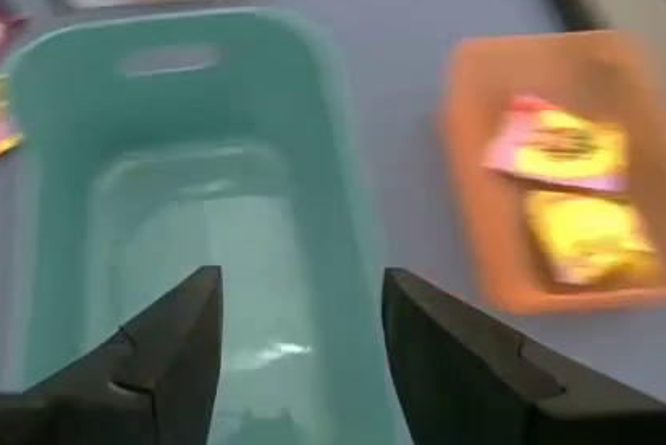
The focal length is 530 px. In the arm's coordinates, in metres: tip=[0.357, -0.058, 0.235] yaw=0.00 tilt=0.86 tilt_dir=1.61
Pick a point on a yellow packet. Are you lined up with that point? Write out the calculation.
Yellow packet: at (587, 227)
Going straight down, the gripper lands at: (298, 413)
Offset right in the image ≈ 0.190 m
Offset up in the image ≈ 0.107 m
Image right, in the arm's axes = (cos(yaw), sin(yaw)) = (cos(0.00), sin(0.00)) = (1.000, 0.000)
Image up, in the arm's axes = (-sin(yaw), cos(yaw)) = (0.000, 1.000)
Move = offset right × image right + offset up × image up = 0.190 × (1.000, 0.000) + 0.107 × (0.000, 1.000) = (0.190, 0.107) m
Target = tip + move = (0.357, -0.058) + (0.190, 0.107) = (0.547, 0.049) m
Distance to move = √(0.190² + 0.107²) = 0.218 m
Lined up (within 0.02 m)? 0.218 ≥ 0.02, so no
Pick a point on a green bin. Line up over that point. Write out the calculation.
Green bin: at (193, 172)
Going straight down, the gripper lands at: (298, 413)
Offset right in the image ≈ -0.071 m
Offset up in the image ≈ 0.165 m
Image right, in the arm's axes = (cos(yaw), sin(yaw)) = (cos(0.00), sin(0.00)) = (1.000, 0.000)
Image up, in the arm's axes = (-sin(yaw), cos(yaw)) = (0.000, 1.000)
Move = offset right × image right + offset up × image up = -0.071 × (1.000, 0.000) + 0.165 × (0.000, 1.000) = (-0.071, 0.165) m
Target = tip + move = (0.357, -0.058) + (-0.071, 0.165) = (0.286, 0.107) m
Distance to move = √((-0.071)² + 0.165²) = 0.180 m
Lined up before moving (within 0.02 m)? 0.180 ≥ 0.02, so no
